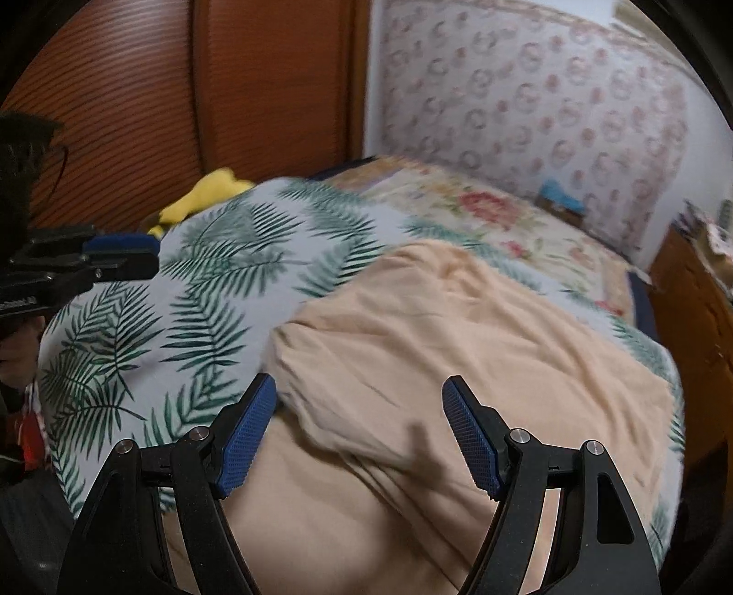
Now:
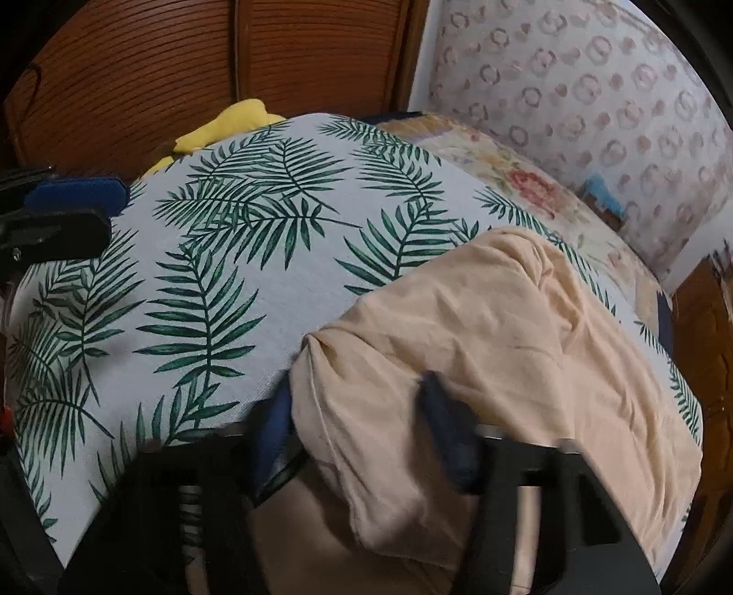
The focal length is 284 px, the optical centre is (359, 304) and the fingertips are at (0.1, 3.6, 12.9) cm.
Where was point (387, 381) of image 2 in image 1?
[320, 344]
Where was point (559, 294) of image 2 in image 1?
[466, 280]
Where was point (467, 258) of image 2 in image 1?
[380, 267]
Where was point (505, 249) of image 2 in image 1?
[406, 255]
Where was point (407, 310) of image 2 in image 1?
[336, 305]
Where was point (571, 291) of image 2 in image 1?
[480, 277]
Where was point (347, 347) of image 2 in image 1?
[294, 330]
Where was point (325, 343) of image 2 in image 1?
[280, 330]
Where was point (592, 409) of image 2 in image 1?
[506, 356]
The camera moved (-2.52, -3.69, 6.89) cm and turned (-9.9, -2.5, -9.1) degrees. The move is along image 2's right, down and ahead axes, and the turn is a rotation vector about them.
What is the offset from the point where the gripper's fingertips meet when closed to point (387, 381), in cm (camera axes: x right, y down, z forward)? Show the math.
Match in image 1: (320, 344)
Lens distortion: small
With the camera's turn undone = (320, 344) rotated by (9.9, 2.5, 9.1) degrees = (331, 289)
Disparity in y = 289 - 381 = -92 px
Pixels from centre = 289 - 304 = -15 px
Depth = (focal length · move down - pixels from centre · move ahead) / disparity = (284 · (-3.69) - (-15) · 6.89) / (-92) = (-1047.96 - (-103.35)) / (-92) = -944.61 / (-92) = 10.3 cm
Right of the camera = (x - centre x) · depth / focal length = (387 - 359) · 10.3 / 284 = 1.0 cm
Down from the camera = (y - centre y) · depth / focal length = (381 - 304) · 10.3 / 284 = 2.8 cm
Offset = (right, down, depth) - fingertips = (1.0, 2.8, 10.3) - (0.1, 3.6, 12.9) = (0.9, -0.8, -2.6) cm
Would the fingertips close on that exact spot? maybe
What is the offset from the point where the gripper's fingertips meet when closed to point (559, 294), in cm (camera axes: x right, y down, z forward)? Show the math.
Match in image 1: (466, 280)
Lens distortion: too large to triangulate
Estimated depth ≈ 14.3 cm
Right of the camera ≈ 12.4 cm
Down from the camera ≈ -0.6 cm
Offset = (right, down, depth) - fingertips = (12.4, -0.6, 14.3) - (0.1, 3.6, 12.9) = (12.3, -4.2, 1.4) cm
Would the fingertips close on that exact spot? no
